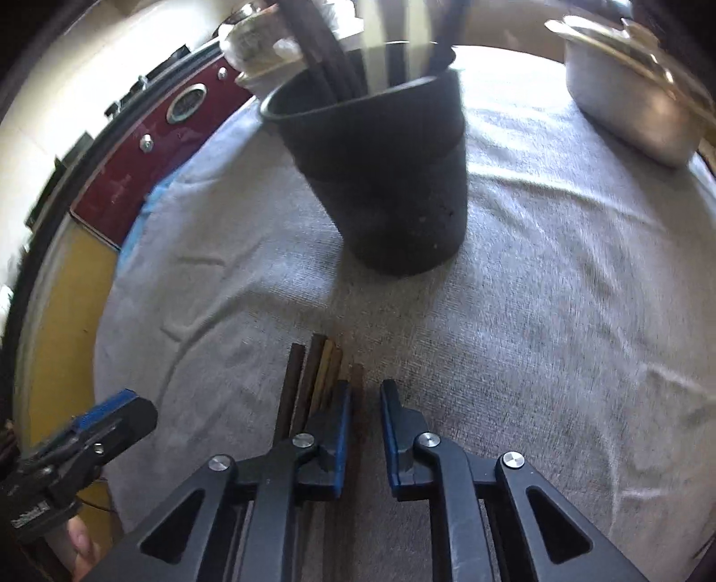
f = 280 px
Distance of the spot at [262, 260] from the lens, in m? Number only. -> 0.187
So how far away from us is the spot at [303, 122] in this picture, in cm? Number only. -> 6.6
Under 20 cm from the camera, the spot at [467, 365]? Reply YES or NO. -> YES
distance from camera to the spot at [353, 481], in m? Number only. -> 0.118
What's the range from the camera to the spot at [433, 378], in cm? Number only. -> 12.6
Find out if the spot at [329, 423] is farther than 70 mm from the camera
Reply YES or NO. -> YES
